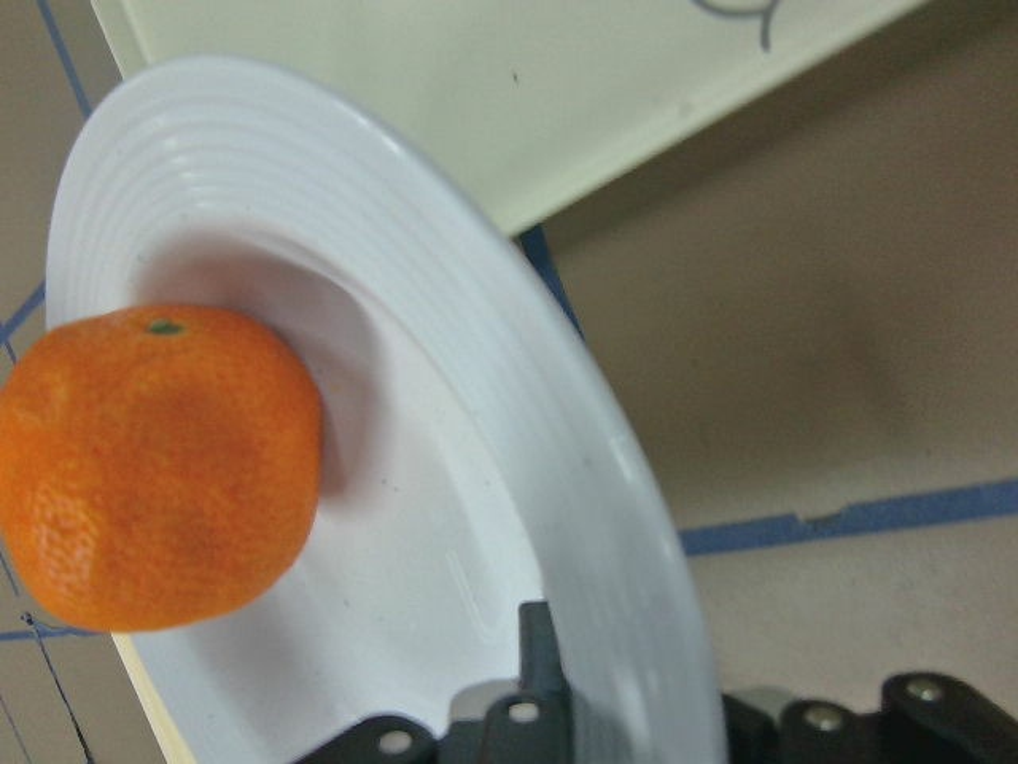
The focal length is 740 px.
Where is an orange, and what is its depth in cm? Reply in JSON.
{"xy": [161, 425], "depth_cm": 15.2}
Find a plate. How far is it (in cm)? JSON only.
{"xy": [543, 518], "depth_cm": 11.6}
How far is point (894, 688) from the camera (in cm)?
11.0
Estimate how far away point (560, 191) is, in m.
0.242
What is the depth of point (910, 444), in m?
0.204
